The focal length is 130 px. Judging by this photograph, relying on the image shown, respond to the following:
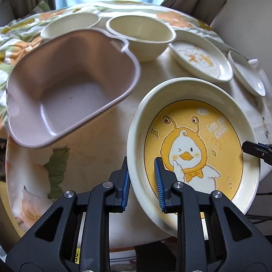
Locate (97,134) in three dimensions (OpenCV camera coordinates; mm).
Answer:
(-53, -2, 174)

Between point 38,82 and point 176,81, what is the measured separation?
8.20 inches

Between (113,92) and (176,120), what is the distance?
99mm

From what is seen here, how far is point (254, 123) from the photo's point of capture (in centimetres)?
22.8

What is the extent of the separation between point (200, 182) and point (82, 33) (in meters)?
0.27

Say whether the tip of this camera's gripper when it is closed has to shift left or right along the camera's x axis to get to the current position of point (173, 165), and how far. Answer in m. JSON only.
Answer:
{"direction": "right", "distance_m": 0.033}

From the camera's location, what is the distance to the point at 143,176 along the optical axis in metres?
0.12

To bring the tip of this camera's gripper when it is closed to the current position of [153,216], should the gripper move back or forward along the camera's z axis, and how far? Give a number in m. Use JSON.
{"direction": "back", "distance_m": 0.050}

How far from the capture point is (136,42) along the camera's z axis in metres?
0.16

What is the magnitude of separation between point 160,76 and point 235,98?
0.657 ft

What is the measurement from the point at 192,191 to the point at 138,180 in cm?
4.0

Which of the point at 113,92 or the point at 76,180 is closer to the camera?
the point at 76,180

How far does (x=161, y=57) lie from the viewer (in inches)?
9.27

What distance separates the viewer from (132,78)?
5.21 inches

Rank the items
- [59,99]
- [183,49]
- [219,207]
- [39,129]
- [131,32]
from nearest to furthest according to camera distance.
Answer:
[219,207]
[39,129]
[59,99]
[131,32]
[183,49]

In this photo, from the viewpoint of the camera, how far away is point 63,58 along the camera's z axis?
0.523ft

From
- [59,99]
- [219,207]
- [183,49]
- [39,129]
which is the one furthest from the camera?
[183,49]

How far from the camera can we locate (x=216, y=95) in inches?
5.94

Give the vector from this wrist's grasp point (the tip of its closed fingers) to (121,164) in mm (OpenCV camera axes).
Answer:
(-27, 11, 36)

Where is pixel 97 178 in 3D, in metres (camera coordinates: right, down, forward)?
(-0.050, 0.055, 0.157)

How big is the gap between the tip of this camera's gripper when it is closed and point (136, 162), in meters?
0.03

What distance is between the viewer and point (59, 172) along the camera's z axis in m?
0.15

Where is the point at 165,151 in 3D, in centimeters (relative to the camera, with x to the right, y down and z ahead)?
(3.1, 1.7, 13.5)

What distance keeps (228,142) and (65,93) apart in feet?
0.86

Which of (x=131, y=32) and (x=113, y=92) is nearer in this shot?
(x=113, y=92)

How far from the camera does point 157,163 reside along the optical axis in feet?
0.36

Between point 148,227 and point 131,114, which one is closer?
point 148,227
